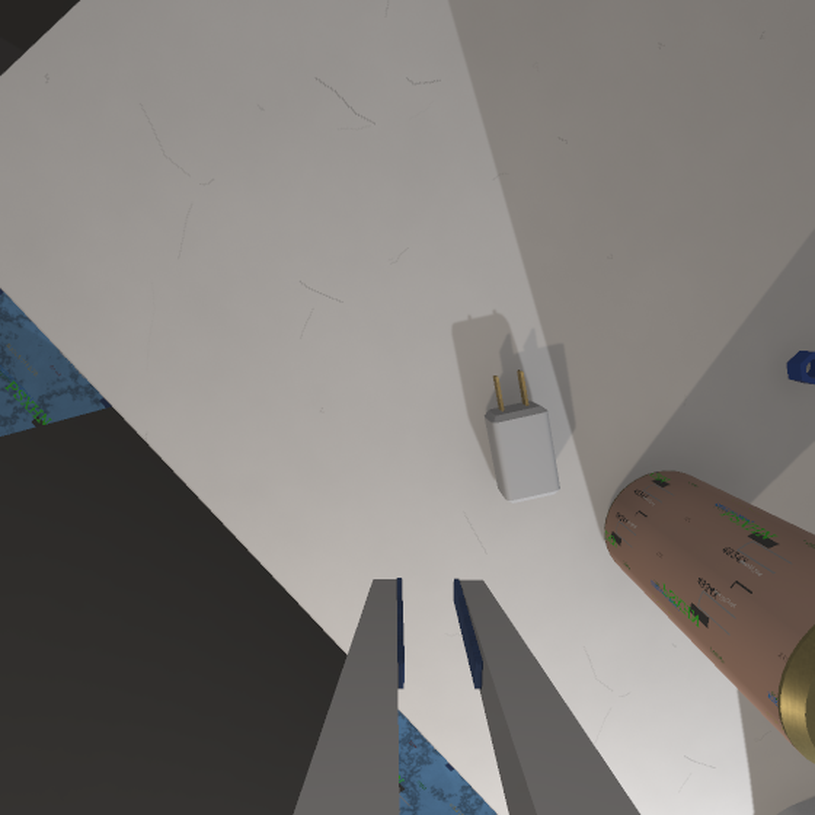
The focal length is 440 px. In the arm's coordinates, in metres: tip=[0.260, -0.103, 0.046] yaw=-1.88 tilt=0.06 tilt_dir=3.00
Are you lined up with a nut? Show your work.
Nut: at (799, 367)
Spot straight below the gripper: (408, 456)
Gap right in the picture ≈ 0.204 m
Gap up in the picture ≈ 0.054 m
Picture right, in the arm's axes = (cos(yaw), sin(yaw)) = (cos(-1.88), sin(-1.88)) = (-0.304, -0.953)
Picture up, in the arm's axes = (-sin(yaw), cos(yaw)) = (0.953, -0.304)
Move = gap right · picture right + gap up · picture up = 0.204 · (-0.304, -0.953) + 0.054 · (0.953, -0.304) = (-0.011, -0.211) m
Target = tip + move = (0.260, -0.103) + (-0.011, -0.211) = (0.249, -0.314) m
Length of the move = √((-0.011)² + (-0.211)²) = 0.211 m
Lined up (within 0.02 m)? 0.211 ≥ 0.02, so no
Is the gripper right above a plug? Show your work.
Plug: at (521, 447)
Spot straight below the gripper: (408, 456)
Gap right in the picture ≈ 0.055 m
Gap up in the picture ≈ 0.012 m
Picture right, in the arm's axes = (cos(yaw), sin(yaw)) = (cos(-1.88), sin(-1.88)) = (-0.304, -0.953)
Picture up, in the arm's axes = (-sin(yaw), cos(yaw)) = (0.953, -0.304)
Move = gap right · picture right + gap up · picture up = 0.055 · (-0.304, -0.953) + 0.012 · (0.953, -0.304) = (-0.005, -0.056) m
Target = tip + move = (0.260, -0.103) + (-0.005, -0.056) = (0.255, -0.159) m
Length of the move = √((-0.005)² + (-0.056)²) = 0.056 m
Lined up (within 0.02 m)? 0.056 ≥ 0.02, so no
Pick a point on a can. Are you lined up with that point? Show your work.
Can: at (726, 588)
Spot straight below the gripper: (408, 456)
Gap right in the picture ≈ 0.115 m
Gap up in the picture ≈ -0.023 m
Picture right, in the arm's axes = (cos(yaw), sin(yaw)) = (cos(-1.88), sin(-1.88)) = (-0.304, -0.953)
Picture up, in the arm's axes = (-sin(yaw), cos(yaw)) = (0.953, -0.304)
Move = gap right · picture right + gap up · picture up = 0.115 · (-0.304, -0.953) + (-0.023) · (0.953, -0.304) = (-0.057, -0.103) m
Target = tip + move = (0.260, -0.103) + (-0.057, -0.103) = (0.203, -0.206) m
Length of the move = √((-0.057)² + (-0.103)²) = 0.118 m
Lined up (within 0.02 m)? 0.118 ≥ 0.02, so no
